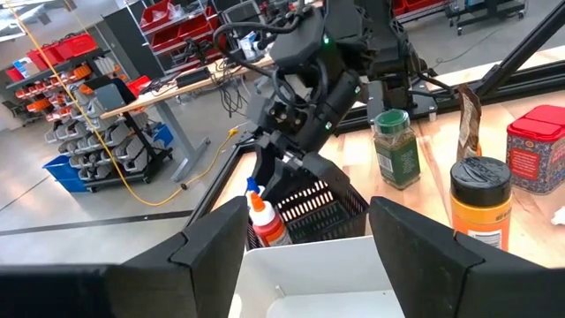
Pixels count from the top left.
**After turning this image a quarter turn clockwise, is the green-lidded jar below or above the bottle near x=481, y=185?**
Above

**To place a cup beside the bottle near x=481, y=185 on the side away from the green-lidded jar, should it go left or right of the bottle near x=481, y=185 in the image?**
Right

**Suppose a radar at the camera lens pinged once. Would the echo off the green-lidded jar arrive before the echo off the bottle near x=481, y=185?**
No

